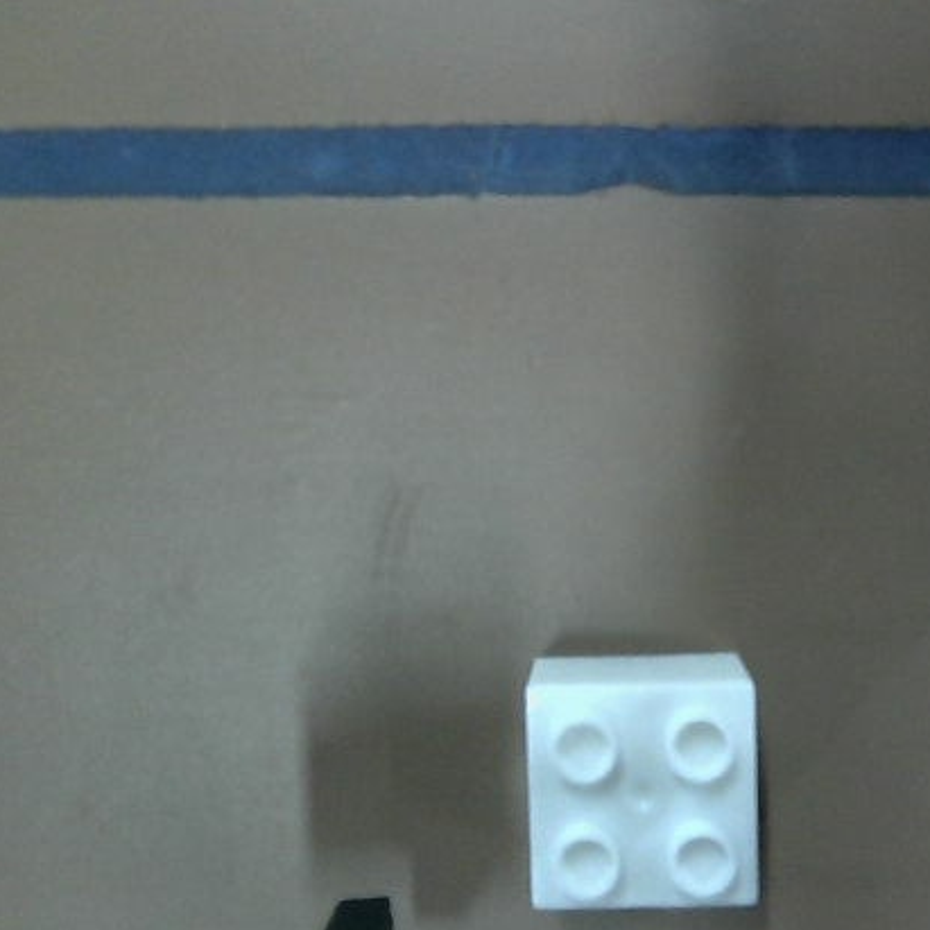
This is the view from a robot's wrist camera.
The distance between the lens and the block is 15.0 cm.
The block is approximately 3.2 cm in width.
